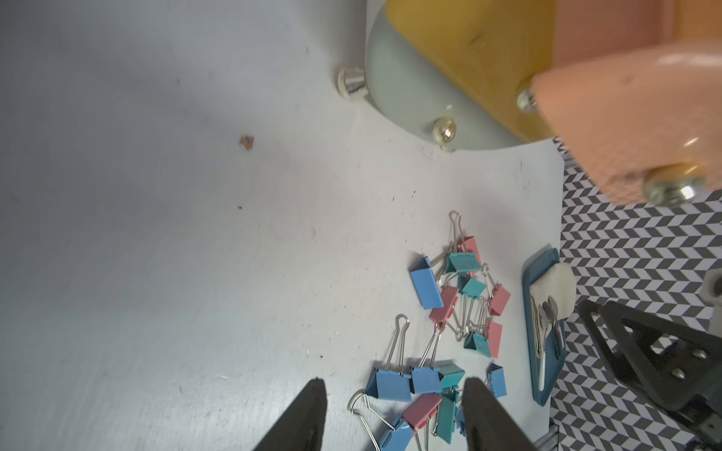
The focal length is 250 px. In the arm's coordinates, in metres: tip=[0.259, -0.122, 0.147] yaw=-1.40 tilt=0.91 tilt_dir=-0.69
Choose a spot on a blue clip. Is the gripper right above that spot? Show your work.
Blue clip: pixel (422, 274)
Where the gripper would land: (261, 322)
Gap right in the picture ≈ 0.169 m
Gap up in the picture ≈ 0.028 m
Picture right, in the arm's axes = (cos(yaw), sin(yaw)) = (cos(-1.40), sin(-1.40)) = (0.170, -0.985)
Picture up, in the arm's axes = (-sin(yaw), cos(yaw)) = (0.985, 0.170)
Move = gap right × picture right + gap up × picture up = 0.169 × (0.170, -0.985) + 0.028 × (0.985, 0.170) = (0.056, -0.162) m
Target = tip + move = (0.259, -0.122) + (0.056, -0.162) = (0.315, -0.284) m
Distance to move = √(0.056² + (-0.162)²) = 0.171 m
Lined up (within 0.02 m)? 0.171 ≥ 0.02, so no
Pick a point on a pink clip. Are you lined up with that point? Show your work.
Pink clip: pixel (440, 315)
Where the gripper would land: (261, 322)
Gap right in the picture ≈ 0.211 m
Gap up in the picture ≈ -0.022 m, ignoring height (the point only appears above the landing spot because of the viewpoint)
Picture right, in the arm's axes = (cos(yaw), sin(yaw)) = (cos(-1.40), sin(-1.40)) = (0.170, -0.985)
Picture up, in the arm's axes = (-sin(yaw), cos(yaw)) = (0.985, 0.170)
Move = gap right × picture right + gap up × picture up = 0.211 × (0.170, -0.985) + (-0.022) × (0.985, 0.170) = (0.014, -0.212) m
Target = tip + move = (0.259, -0.122) + (0.014, -0.212) = (0.273, -0.334) m
Distance to move = √(0.014² + (-0.212)²) = 0.212 m
Lined up (within 0.02 m)? 0.212 ≥ 0.02, so no
